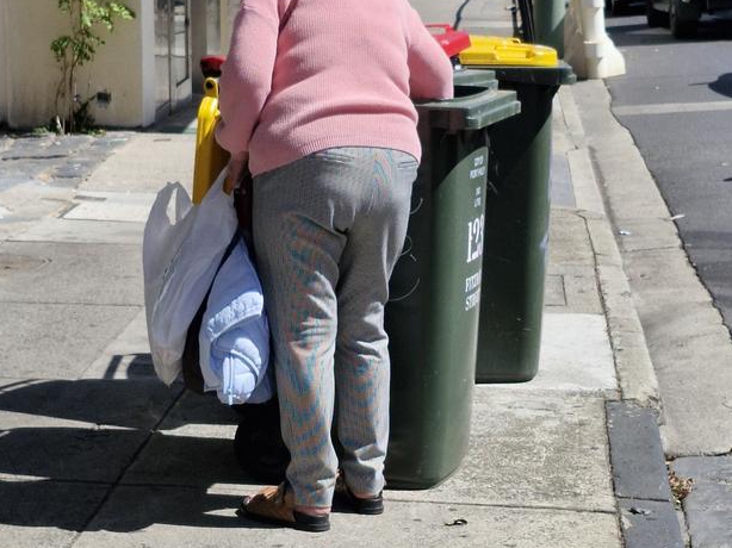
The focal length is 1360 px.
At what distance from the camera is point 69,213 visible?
8.55 m

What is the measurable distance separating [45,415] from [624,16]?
20774 millimetres

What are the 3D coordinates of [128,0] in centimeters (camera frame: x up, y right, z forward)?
(229, -199, 1137)

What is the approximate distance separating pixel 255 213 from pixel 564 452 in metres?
1.55

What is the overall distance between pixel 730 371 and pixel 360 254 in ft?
9.62

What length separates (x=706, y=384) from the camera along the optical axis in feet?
20.0

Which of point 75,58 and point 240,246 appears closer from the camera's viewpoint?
point 240,246

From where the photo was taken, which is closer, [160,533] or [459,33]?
[160,533]

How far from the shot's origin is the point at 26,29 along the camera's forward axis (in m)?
11.4

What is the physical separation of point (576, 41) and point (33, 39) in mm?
7068

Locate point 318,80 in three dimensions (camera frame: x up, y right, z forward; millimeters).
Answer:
(531, -129, 3735)

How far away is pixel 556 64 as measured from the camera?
524cm

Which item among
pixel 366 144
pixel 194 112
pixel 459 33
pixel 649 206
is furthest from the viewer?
pixel 194 112

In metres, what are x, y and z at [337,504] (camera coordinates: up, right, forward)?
(-0.72, -0.09, 4.26)

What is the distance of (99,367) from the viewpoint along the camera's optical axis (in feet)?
18.4

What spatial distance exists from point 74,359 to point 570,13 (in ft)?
39.2

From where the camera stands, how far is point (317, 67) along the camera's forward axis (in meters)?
3.75

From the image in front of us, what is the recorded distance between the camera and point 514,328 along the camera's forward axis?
5.47 m

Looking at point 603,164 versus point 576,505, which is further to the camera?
point 603,164

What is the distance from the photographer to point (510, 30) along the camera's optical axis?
21445 millimetres

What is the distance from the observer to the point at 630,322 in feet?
21.5

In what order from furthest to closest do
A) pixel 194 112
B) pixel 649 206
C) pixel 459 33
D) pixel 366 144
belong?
1. pixel 194 112
2. pixel 649 206
3. pixel 459 33
4. pixel 366 144

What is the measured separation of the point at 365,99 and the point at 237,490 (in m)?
1.41
